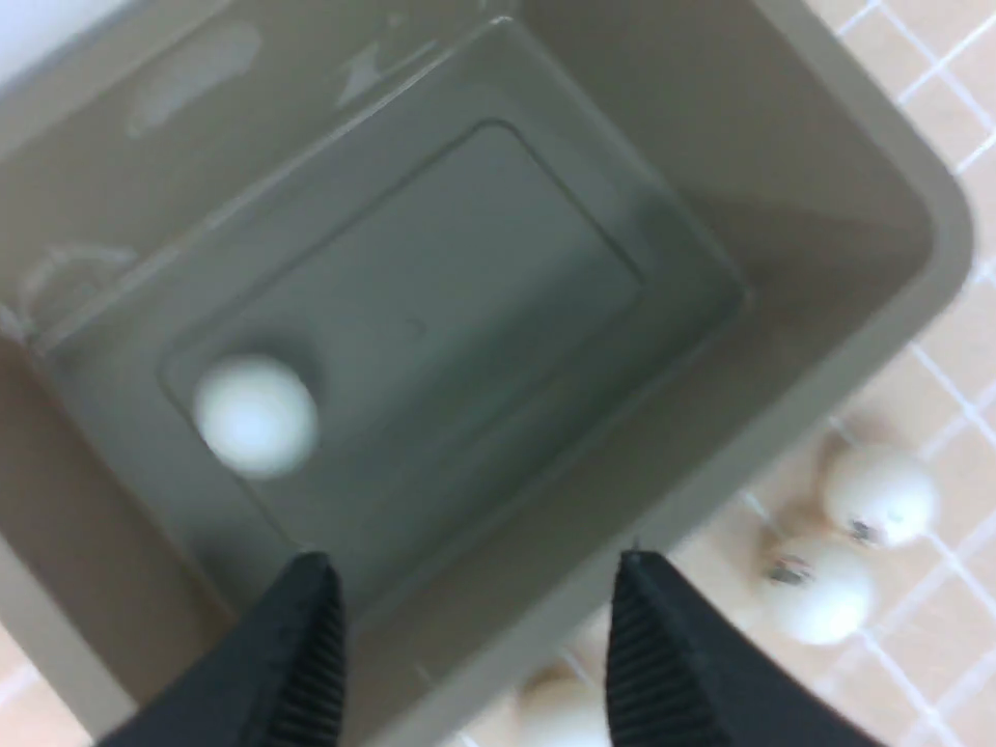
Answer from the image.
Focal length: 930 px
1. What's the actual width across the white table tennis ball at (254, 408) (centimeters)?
About 3.9 centimeters.
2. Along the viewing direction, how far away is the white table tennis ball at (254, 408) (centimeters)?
About 32.1 centimeters.
